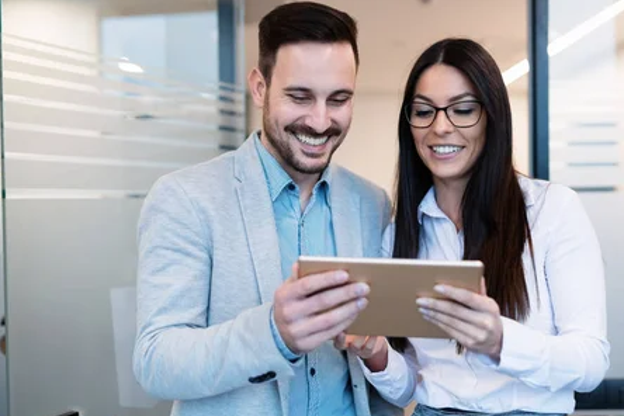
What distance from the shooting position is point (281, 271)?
1.63m

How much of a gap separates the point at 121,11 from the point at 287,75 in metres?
1.17

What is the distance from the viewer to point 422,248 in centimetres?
179

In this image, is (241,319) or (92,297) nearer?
(241,319)

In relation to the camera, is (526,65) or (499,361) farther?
(526,65)

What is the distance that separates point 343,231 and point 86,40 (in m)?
1.31

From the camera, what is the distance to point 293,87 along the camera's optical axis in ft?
5.58

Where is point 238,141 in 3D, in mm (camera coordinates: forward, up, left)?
(3109, 301, 333)

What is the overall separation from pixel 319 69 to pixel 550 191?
2.09ft

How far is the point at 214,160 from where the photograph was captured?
1.77 meters

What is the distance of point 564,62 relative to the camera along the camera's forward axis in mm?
2644

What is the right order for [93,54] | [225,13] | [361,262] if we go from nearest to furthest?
[361,262] → [93,54] → [225,13]

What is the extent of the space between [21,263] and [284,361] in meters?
1.07

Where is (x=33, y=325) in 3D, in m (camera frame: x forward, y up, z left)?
(2.06, -0.35, 0.84)

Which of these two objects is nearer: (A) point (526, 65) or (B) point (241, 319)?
(B) point (241, 319)

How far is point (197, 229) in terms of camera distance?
1.58 metres

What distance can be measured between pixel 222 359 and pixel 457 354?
579mm

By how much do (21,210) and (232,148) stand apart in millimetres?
1211

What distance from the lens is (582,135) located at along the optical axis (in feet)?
8.67

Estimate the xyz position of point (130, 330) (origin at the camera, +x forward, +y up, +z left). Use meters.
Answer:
(2.45, -0.44, 0.65)

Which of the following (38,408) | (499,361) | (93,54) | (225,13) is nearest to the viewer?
(499,361)

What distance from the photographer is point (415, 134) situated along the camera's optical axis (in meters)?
1.80

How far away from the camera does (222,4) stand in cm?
309
